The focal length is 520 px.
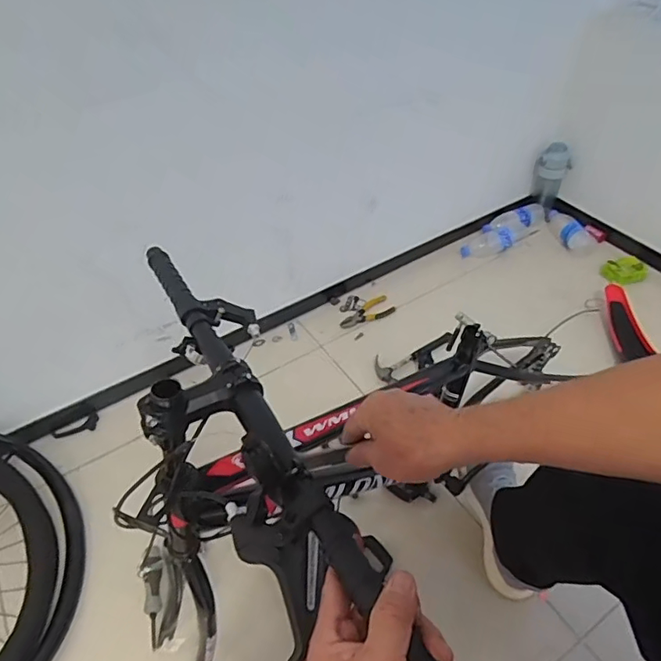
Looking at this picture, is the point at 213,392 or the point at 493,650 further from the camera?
the point at 493,650

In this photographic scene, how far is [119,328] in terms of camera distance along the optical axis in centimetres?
112.9

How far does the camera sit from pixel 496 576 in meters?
0.919

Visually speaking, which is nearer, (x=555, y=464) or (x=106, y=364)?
(x=555, y=464)

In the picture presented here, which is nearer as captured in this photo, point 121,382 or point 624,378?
point 624,378

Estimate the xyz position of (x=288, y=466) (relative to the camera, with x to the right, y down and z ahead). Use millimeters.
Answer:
(-36, 116, 448)

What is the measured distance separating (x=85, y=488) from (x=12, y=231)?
524 millimetres

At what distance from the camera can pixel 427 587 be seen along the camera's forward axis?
928mm

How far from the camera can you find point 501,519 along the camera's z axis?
0.817 m

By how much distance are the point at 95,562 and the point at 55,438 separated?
29.4cm

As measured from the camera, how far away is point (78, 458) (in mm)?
1115

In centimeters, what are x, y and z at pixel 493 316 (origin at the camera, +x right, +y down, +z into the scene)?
(47.0, -4.1, 150.8)

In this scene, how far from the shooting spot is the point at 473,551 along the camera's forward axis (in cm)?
95.7

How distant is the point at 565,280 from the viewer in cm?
153.0

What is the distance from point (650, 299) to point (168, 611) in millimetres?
1373

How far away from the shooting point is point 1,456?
3.331 feet

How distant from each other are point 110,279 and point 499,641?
38.84 inches

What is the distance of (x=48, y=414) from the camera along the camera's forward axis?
1.108m

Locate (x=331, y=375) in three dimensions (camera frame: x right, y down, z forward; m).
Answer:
(0.002, 0.110, 1.273)

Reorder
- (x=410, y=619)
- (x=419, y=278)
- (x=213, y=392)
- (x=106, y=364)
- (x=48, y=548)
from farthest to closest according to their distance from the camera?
(x=419, y=278)
(x=106, y=364)
(x=48, y=548)
(x=213, y=392)
(x=410, y=619)

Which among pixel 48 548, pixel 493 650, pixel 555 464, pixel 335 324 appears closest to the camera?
pixel 555 464

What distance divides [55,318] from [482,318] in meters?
1.084

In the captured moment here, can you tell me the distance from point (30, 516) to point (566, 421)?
98.0cm
